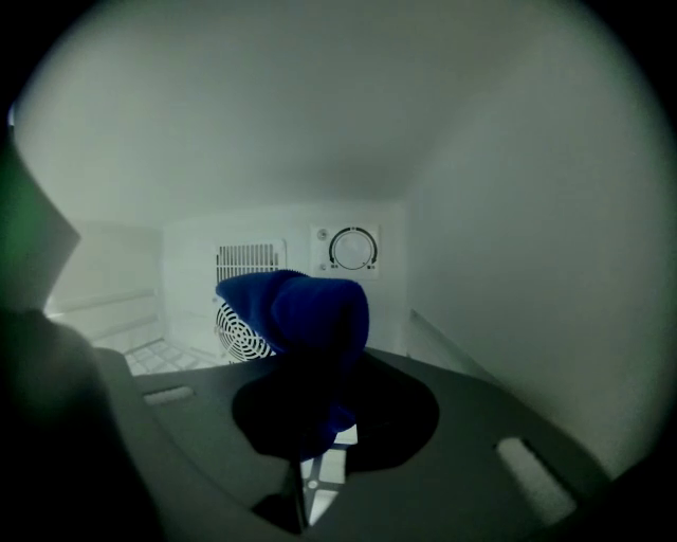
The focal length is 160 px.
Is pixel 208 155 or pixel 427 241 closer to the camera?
pixel 208 155

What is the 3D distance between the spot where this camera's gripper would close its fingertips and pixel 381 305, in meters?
0.065

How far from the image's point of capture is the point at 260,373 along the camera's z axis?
0.197 ft

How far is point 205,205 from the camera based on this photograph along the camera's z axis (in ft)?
0.429

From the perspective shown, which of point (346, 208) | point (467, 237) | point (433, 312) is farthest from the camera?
point (346, 208)

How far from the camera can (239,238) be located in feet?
0.516

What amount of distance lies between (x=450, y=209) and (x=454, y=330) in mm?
63

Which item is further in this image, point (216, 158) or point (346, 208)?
point (346, 208)

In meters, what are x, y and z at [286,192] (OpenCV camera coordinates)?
(-0.047, -0.064, 0.125)

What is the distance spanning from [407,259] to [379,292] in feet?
0.134

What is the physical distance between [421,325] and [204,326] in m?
0.255

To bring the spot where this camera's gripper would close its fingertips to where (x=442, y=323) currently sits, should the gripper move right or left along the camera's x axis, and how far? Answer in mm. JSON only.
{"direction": "right", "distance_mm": 65}

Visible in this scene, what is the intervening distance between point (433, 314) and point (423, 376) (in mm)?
42

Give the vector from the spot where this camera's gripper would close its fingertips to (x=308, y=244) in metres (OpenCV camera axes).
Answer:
(-0.025, -0.076, 0.045)

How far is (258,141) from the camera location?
61 mm

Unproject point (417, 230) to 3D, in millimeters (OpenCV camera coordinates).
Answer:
(58, -28, 115)

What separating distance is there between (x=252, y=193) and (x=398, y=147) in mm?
119

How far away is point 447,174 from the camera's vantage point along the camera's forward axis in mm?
66

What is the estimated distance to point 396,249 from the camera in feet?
0.470

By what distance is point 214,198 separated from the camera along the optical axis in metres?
0.119

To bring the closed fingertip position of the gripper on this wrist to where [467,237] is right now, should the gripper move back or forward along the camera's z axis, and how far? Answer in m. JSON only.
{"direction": "back", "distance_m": 0.046}

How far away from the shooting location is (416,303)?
4.69 inches

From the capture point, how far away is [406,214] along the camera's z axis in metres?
0.130

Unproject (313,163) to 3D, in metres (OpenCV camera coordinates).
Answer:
(-0.017, -0.063, 0.086)

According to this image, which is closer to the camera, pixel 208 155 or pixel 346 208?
pixel 208 155

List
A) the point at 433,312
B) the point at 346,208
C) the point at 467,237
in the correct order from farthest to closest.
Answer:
the point at 346,208 → the point at 433,312 → the point at 467,237

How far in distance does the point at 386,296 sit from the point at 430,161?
0.381ft
